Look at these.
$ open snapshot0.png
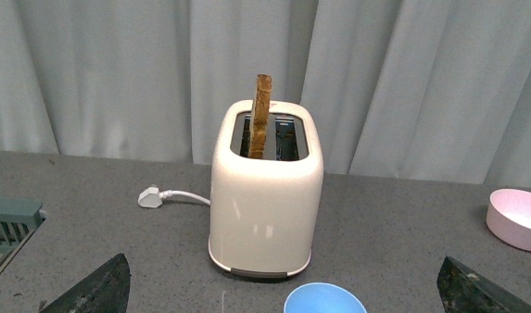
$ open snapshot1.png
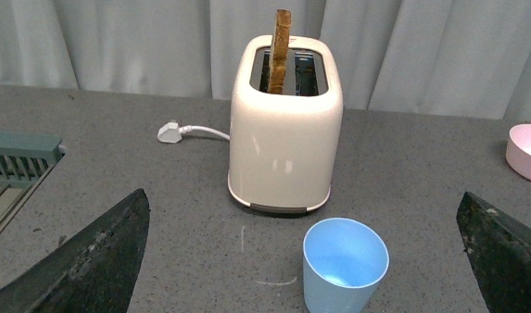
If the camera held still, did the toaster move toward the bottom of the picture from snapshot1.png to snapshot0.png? yes
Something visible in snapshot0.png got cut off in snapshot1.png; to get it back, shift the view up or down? up
